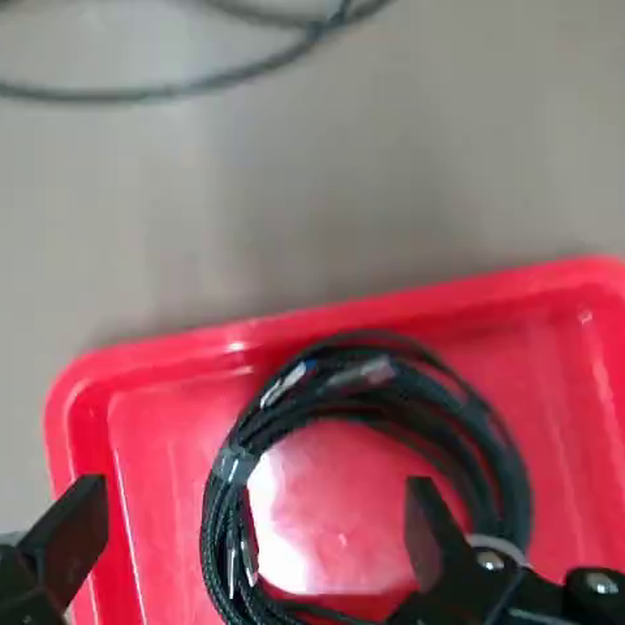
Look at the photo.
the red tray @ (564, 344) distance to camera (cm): 29.2
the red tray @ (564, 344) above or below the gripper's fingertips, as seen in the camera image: above
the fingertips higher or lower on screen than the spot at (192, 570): higher
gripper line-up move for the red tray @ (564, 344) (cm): right: 16.7; up: 1.9
